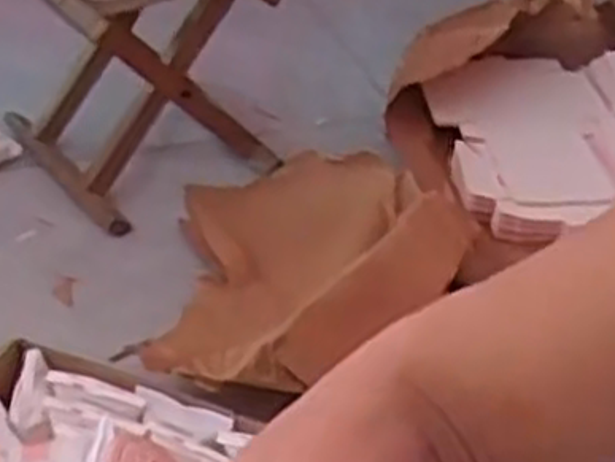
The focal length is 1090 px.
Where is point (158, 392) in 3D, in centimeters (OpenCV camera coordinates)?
(-12.4, 13.4, 91.8)

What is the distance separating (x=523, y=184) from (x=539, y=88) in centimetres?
19.6

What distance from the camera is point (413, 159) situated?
55.42 inches

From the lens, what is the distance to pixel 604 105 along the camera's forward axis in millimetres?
1414

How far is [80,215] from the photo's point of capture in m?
1.259

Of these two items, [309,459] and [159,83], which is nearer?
[309,459]

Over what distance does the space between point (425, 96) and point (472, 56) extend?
9.2 cm

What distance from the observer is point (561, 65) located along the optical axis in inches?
58.71

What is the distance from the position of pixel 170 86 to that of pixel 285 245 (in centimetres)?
22.2

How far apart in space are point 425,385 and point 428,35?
3.748 ft

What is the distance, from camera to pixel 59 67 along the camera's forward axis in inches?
64.54

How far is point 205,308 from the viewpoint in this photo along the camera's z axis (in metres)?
1.084

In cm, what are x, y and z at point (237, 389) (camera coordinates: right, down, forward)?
(-6.0, 13.7, 94.8)

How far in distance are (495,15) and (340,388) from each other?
3.990 feet

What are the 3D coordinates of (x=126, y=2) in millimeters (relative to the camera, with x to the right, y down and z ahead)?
(-195, -247, 1179)

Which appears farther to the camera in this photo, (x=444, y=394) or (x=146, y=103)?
(x=146, y=103)

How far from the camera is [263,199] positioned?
1228 millimetres

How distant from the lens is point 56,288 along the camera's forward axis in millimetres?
1180

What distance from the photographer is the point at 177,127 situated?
4.603ft

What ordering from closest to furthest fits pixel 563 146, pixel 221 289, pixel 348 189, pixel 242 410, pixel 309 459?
pixel 309 459 → pixel 242 410 → pixel 221 289 → pixel 348 189 → pixel 563 146

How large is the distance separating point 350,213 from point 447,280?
0.177 meters

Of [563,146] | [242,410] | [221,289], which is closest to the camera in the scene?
[242,410]

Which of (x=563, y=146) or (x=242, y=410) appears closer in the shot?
(x=242, y=410)
